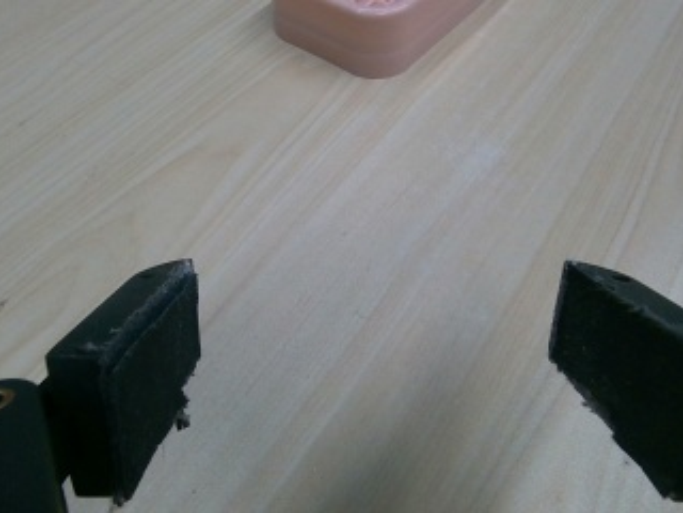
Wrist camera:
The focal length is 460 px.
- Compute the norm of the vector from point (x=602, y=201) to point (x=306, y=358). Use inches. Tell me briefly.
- The Euclidean distance from point (x=602, y=201) to point (x=306, y=358) measures 5.4 inches.
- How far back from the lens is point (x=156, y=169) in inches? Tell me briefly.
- From the viewpoint of this photo, point (x=156, y=169) is 8.3 inches away.
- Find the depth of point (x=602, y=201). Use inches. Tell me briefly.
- Seen from the camera, point (x=602, y=201) lies at a depth of 7.6 inches.
